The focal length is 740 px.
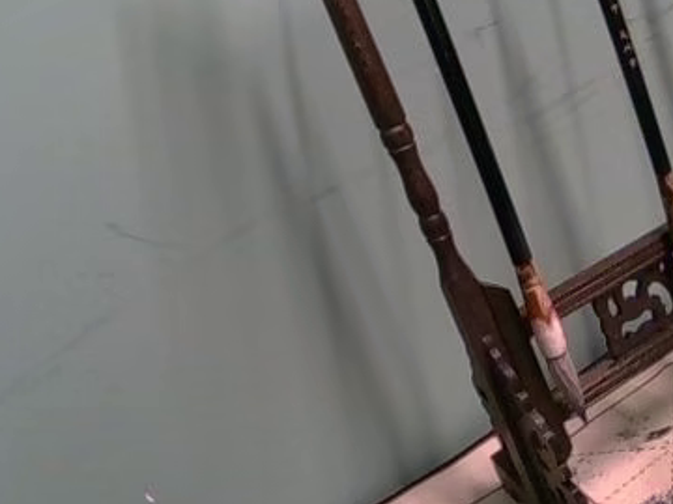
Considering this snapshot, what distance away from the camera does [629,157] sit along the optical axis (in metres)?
0.406

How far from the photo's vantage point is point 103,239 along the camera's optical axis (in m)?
0.342

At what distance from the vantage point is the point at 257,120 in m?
0.353

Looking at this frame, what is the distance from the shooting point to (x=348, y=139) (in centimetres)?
36.1

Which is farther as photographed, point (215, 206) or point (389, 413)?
point (389, 413)

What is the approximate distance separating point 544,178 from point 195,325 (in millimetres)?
197

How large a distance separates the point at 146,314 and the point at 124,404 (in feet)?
0.136

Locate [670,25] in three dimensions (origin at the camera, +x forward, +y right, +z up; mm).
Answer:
(403, 194, 132)

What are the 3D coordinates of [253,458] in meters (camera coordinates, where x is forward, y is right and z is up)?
(0.372, -0.039, -0.098)

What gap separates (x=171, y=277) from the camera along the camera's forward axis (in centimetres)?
35.2

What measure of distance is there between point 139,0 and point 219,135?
7.1cm

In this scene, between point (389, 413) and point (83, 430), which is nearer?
point (83, 430)

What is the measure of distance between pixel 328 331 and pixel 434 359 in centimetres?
6.0

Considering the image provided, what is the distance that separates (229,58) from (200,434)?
17.8cm

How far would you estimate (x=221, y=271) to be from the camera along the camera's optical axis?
0.358 m

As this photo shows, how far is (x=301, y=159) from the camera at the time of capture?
0.359 meters

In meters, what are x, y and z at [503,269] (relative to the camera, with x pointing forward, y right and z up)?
(0.392, 0.090, -0.009)

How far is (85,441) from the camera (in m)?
0.349

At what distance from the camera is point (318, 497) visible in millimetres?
383

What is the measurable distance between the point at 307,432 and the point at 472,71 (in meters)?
0.201
